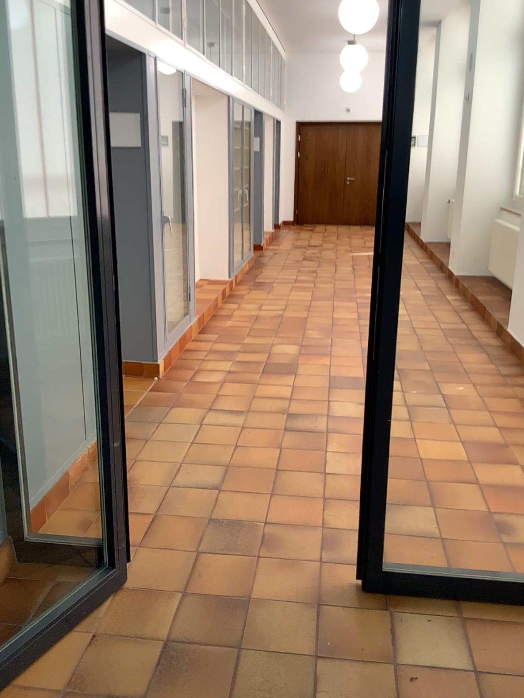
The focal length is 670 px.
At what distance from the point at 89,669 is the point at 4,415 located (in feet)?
3.01

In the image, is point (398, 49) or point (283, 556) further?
point (283, 556)

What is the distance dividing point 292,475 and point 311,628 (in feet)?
3.60

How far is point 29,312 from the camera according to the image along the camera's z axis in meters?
2.63

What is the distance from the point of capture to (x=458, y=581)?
2422 mm

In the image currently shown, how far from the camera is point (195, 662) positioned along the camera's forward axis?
6.94 ft

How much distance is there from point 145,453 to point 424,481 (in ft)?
4.73

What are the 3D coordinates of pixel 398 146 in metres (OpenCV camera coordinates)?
(0.40, -0.60, 1.95)

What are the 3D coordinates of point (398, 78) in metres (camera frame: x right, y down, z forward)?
(0.40, -0.80, 1.95)

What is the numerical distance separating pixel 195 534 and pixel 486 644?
1193 mm

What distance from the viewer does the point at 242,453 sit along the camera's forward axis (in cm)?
354

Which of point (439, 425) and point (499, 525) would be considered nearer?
point (499, 525)

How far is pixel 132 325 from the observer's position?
4709mm

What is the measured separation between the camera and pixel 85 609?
2.35 metres

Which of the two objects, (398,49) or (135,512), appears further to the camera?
(135,512)

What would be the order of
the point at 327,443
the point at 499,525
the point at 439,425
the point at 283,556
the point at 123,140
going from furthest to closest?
1. the point at 123,140
2. the point at 439,425
3. the point at 327,443
4. the point at 499,525
5. the point at 283,556

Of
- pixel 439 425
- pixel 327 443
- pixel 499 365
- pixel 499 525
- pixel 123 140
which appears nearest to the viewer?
pixel 499 525

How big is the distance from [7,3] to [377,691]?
2.66 metres

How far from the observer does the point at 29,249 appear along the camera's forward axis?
2.62 metres

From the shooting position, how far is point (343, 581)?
2.53m

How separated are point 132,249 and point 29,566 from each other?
2.49 m

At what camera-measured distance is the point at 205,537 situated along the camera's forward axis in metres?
2.80

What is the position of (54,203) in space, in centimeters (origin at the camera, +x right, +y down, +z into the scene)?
(-88, -62, 279)
